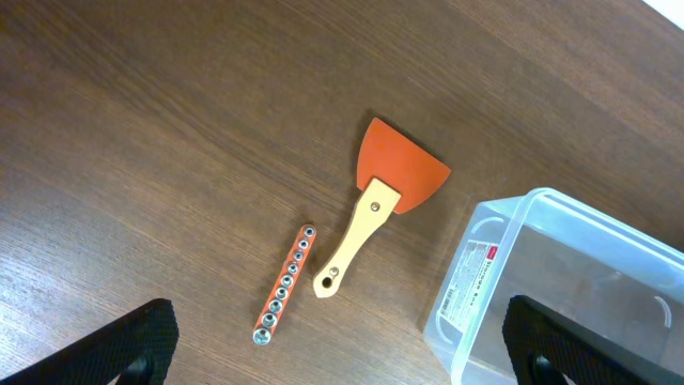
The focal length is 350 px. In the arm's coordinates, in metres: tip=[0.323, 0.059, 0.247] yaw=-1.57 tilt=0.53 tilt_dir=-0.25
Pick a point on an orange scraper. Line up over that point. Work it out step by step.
Orange scraper: pixel (402, 175)
Going straight down, the gripper lands at: (305, 241)
Gap right in the picture ≈ 0.097 m
Gap up in the picture ≈ 0.066 m
Picture right, in the arm's axes = (cos(yaw), sin(yaw)) = (cos(-1.57), sin(-1.57)) = (0.001, -1.000)
Picture up, in the arm's axes = (-sin(yaw), cos(yaw)) = (1.000, 0.001)
Move = gap right * picture right + gap up * picture up = 0.097 * (0.001, -1.000) + 0.066 * (1.000, 0.001) = (0.066, -0.097) m
Target = tip + move = (0.323, 0.059) + (0.066, -0.097) = (0.389, -0.038) m
Distance to move = sqrt(0.066^2 + (-0.097)^2) = 0.117 m
Lined up to begin with (within 0.02 m)? 0.117 >= 0.02, so no
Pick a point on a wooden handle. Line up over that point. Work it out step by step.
Wooden handle: pixel (378, 199)
Going straight down, the gripper lands at: (305, 241)
Gap right in the picture ≈ 0.072 m
Gap up in the picture ≈ 0.042 m
Picture right, in the arm's axes = (cos(yaw), sin(yaw)) = (cos(-1.57), sin(-1.57)) = (0.001, -1.000)
Picture up, in the arm's axes = (-sin(yaw), cos(yaw)) = (1.000, 0.001)
Move = gap right * picture right + gap up * picture up = 0.072 * (0.001, -1.000) + 0.042 * (1.000, 0.001) = (0.042, -0.072) m
Target = tip + move = (0.323, 0.059) + (0.042, -0.072) = (0.365, -0.013) m
Distance to move = sqrt(0.042^2 + (-0.072)^2) = 0.083 m
Lined up to begin with (within 0.02 m)? 0.083 >= 0.02, so no
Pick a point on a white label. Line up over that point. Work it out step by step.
White label: pixel (468, 278)
Going straight down, the gripper lands at: (305, 241)
Gap right in the picture ≈ 0.147 m
Gap up in the picture ≈ -0.031 m
Picture right, in the arm's axes = (cos(yaw), sin(yaw)) = (cos(-1.57), sin(-1.57)) = (0.001, -1.000)
Picture up, in the arm's axes = (-sin(yaw), cos(yaw)) = (1.000, 0.001)
Move = gap right * picture right + gap up * picture up = 0.147 * (0.001, -1.000) + (-0.031) * (1.000, 0.001) = (-0.031, -0.147) m
Target = tip + move = (0.323, 0.059) + (-0.031, -0.147) = (0.292, -0.088) m
Distance to move = sqrt((-0.031)^2 + (-0.147)^2) = 0.150 m
Lined up to begin with (within 0.02 m)? 0.150 >= 0.02, so no
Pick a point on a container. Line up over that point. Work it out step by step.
Container: pixel (545, 249)
Going straight down, the gripper lands at: (305, 241)
Gap right in the picture ≈ 0.271 m
Gap up in the picture ≈ -0.012 m
Picture right, in the arm's axes = (cos(yaw), sin(yaw)) = (cos(-1.57), sin(-1.57)) = (0.001, -1.000)
Picture up, in the arm's axes = (-sin(yaw), cos(yaw)) = (1.000, 0.001)
Move = gap right * picture right + gap up * picture up = 0.271 * (0.001, -1.000) + (-0.012) * (1.000, 0.001) = (-0.012, -0.271) m
Target = tip + move = (0.323, 0.059) + (-0.012, -0.271) = (0.311, -0.212) m
Distance to move = sqrt((-0.012)^2 + (-0.271)^2) = 0.271 m
Lined up to begin with (within 0.02 m)? 0.271 >= 0.02, so no
